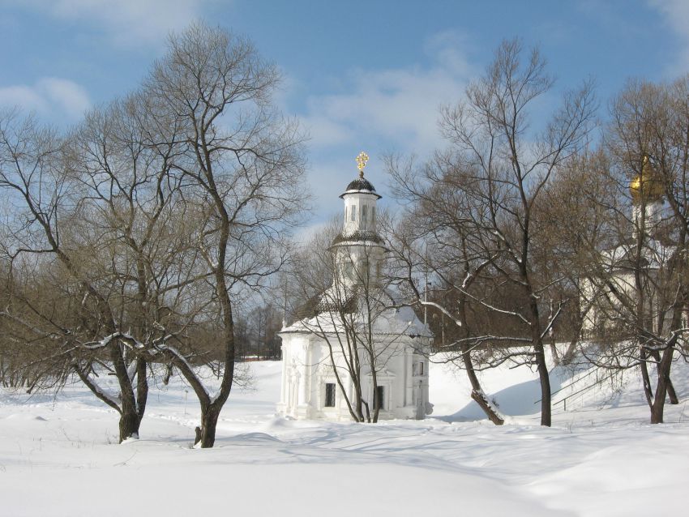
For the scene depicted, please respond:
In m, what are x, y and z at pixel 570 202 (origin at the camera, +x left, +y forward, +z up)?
(-6.00, 17.27, 1.48)

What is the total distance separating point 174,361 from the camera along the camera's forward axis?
1300 centimetres

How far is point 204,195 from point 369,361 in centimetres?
1774

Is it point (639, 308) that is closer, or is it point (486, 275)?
point (639, 308)

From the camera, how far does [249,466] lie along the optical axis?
28.1 ft

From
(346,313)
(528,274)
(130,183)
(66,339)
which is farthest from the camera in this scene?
(346,313)

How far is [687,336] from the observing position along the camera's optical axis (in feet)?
56.4

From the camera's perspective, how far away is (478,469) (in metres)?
9.69

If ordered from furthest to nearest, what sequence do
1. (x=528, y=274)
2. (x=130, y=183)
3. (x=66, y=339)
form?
(x=528, y=274) → (x=130, y=183) → (x=66, y=339)

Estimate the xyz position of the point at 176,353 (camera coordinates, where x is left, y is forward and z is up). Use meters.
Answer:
(3.33, 12.85, -1.88)

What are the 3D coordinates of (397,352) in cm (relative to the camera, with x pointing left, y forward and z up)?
(-254, 3109, -448)

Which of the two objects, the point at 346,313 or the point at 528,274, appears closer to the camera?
the point at 528,274

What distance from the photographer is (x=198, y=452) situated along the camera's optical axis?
10.9m

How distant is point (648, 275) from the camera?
18.2 meters

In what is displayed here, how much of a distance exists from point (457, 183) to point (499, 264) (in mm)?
6256

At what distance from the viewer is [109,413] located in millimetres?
29781

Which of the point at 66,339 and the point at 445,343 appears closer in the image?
the point at 66,339

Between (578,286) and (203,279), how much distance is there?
10.1m

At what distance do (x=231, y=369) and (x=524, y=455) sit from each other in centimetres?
596

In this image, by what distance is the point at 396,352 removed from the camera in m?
31.0

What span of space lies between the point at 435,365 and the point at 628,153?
3221 cm

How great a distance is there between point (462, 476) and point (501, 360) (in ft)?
33.2

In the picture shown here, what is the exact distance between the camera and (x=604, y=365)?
17031mm
